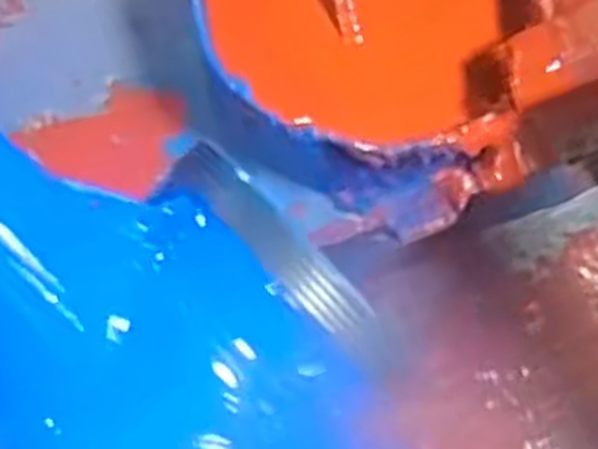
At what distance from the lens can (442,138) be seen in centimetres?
43.9

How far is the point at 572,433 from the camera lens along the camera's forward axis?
683 mm

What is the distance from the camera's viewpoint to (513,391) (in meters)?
0.696

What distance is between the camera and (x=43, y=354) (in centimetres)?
22.3

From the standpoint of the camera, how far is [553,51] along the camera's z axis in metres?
0.414

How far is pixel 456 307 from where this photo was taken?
713 mm

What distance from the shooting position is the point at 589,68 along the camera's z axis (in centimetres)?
40.4

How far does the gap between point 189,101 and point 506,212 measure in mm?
294

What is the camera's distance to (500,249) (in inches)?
28.58

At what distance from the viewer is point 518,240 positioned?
73.1 centimetres

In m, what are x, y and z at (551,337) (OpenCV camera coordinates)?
(0.176, 0.078, 0.706)

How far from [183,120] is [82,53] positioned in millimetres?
65

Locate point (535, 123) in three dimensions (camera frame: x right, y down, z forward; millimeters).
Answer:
(123, -53, 525)

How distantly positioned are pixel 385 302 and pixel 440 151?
0.959 ft

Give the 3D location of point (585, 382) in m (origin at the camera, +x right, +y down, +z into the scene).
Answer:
(0.196, 0.108, 0.694)
